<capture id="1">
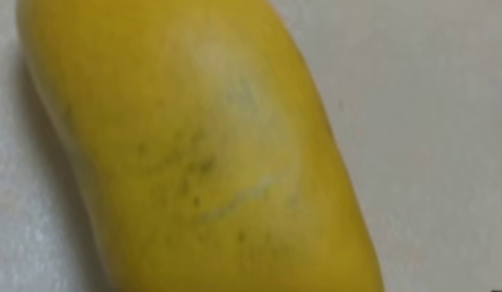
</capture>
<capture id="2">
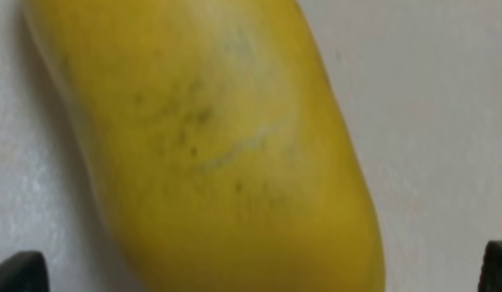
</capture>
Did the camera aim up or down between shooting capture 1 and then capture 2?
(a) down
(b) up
(a) down
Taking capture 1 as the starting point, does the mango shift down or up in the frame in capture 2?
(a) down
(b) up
(b) up
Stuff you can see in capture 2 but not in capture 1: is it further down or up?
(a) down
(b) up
(a) down
